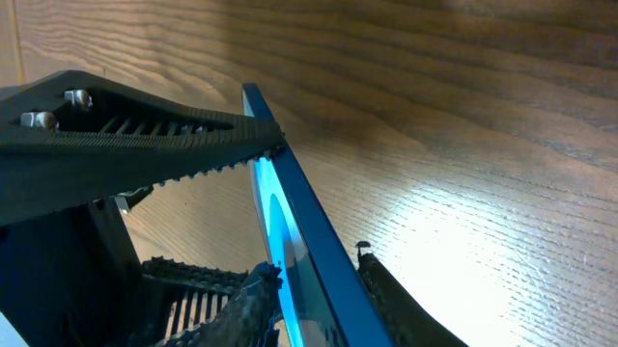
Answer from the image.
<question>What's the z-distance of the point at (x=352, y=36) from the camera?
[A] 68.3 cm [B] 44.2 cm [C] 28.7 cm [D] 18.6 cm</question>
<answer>[D]</answer>
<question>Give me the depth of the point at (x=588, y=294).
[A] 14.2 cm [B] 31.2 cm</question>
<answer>[A]</answer>
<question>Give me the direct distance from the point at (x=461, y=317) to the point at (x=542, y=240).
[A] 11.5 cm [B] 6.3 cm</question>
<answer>[B]</answer>
